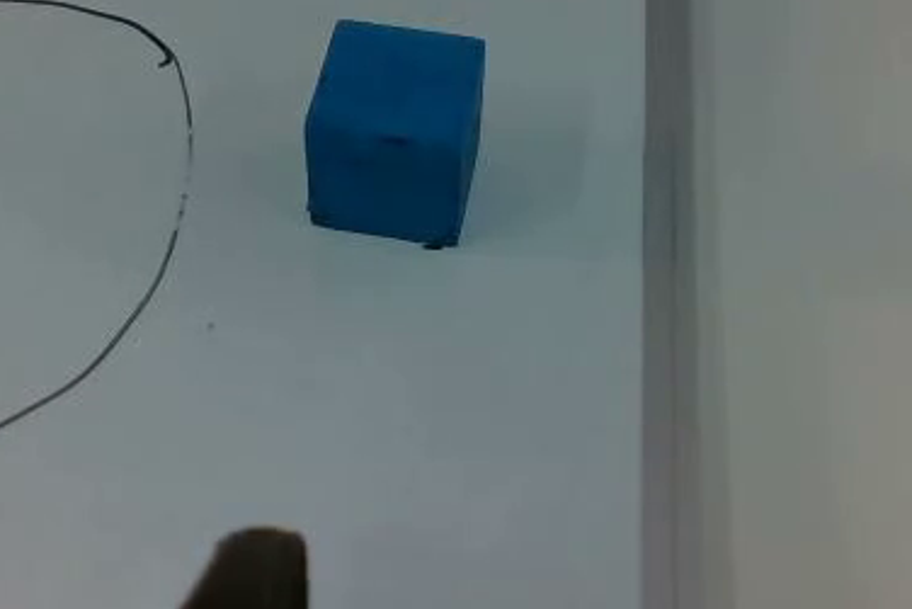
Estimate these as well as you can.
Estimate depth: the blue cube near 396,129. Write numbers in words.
Eighteen inches.

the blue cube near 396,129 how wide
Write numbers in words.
Two inches.

